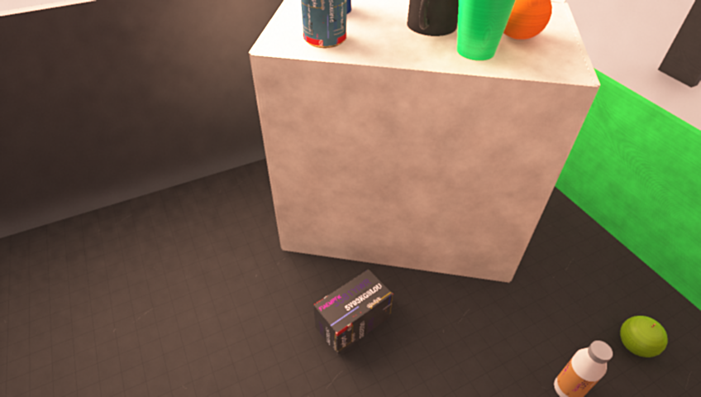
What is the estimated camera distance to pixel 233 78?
3.416 feet

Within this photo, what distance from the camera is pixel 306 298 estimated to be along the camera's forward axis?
2.918ft

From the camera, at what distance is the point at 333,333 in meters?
0.767

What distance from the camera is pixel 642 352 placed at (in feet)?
2.559

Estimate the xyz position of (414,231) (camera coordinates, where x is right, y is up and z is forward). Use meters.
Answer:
(0.122, -0.064, 0.859)

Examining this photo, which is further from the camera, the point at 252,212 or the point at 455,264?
the point at 252,212

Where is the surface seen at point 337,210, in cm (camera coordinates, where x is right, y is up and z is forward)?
(-2.4, -2.3, 85.3)

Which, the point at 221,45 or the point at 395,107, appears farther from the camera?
the point at 221,45

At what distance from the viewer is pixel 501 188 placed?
74.8cm

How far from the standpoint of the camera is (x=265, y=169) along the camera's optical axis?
1.152m

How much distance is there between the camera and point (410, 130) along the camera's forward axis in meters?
0.696

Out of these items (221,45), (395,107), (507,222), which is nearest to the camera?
(395,107)

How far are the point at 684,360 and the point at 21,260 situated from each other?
1.300 m

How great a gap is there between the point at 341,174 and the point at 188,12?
0.467 metres

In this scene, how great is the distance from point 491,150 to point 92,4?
2.460 feet

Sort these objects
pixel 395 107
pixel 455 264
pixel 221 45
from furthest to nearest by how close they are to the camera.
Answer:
pixel 221 45 → pixel 455 264 → pixel 395 107

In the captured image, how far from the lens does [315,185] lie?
0.817m

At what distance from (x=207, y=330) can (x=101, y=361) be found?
183mm

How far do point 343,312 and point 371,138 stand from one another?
0.984 ft

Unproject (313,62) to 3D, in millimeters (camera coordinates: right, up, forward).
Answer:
(-52, 193, 642)

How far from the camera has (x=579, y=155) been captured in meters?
1.288

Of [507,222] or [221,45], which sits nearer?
[507,222]

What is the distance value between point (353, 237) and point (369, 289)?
0.422 feet
